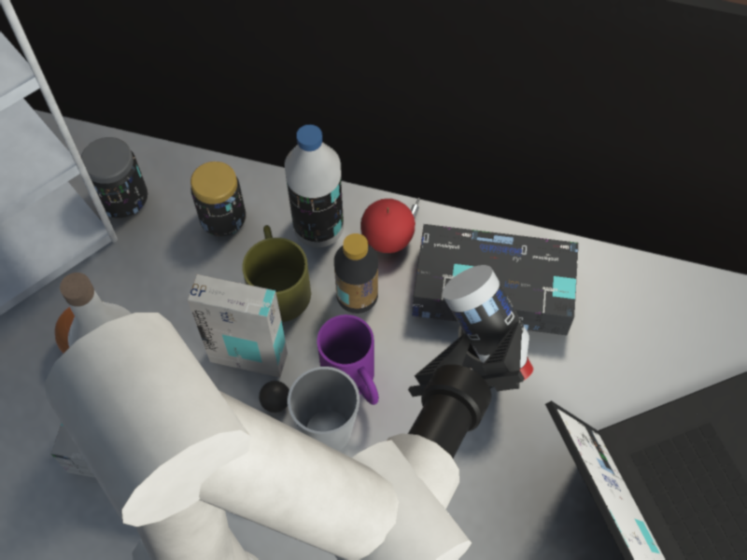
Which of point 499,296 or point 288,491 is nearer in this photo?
point 288,491

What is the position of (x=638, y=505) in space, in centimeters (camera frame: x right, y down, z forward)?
(31.2, 26.6, 118.3)

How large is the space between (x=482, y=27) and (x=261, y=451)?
98.3cm

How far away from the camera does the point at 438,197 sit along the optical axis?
1920mm

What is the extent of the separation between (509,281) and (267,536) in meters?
0.43

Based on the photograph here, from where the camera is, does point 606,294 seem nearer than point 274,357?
No

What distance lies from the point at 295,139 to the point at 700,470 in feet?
3.28

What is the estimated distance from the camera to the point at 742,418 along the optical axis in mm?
1233

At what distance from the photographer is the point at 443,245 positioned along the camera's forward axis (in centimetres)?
130.1

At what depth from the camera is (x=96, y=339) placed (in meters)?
0.63

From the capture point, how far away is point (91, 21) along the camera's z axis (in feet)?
5.70

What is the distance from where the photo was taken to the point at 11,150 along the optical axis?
1.22 m

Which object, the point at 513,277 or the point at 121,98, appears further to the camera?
the point at 121,98

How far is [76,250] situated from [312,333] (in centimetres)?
34.0

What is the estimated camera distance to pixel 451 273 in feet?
4.20

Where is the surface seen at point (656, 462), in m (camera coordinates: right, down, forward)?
(0.341, 0.220, 1.207)

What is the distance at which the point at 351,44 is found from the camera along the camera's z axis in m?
1.60
